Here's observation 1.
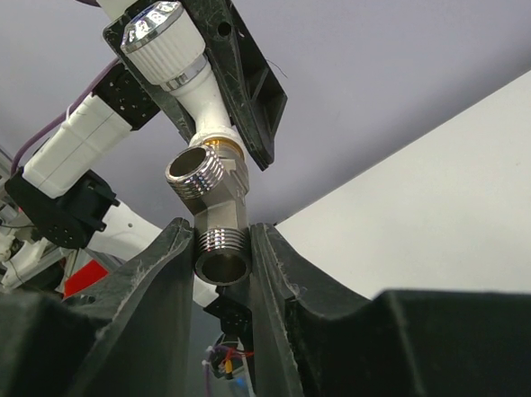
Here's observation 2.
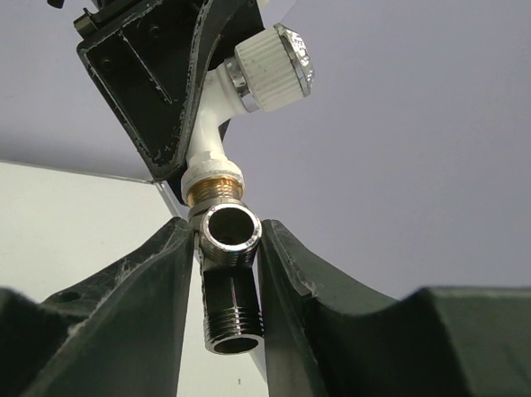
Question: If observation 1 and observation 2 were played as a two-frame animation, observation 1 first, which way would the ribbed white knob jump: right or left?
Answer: right

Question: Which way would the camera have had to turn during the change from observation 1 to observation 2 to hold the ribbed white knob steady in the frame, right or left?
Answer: right

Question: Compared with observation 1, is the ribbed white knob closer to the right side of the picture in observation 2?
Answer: yes

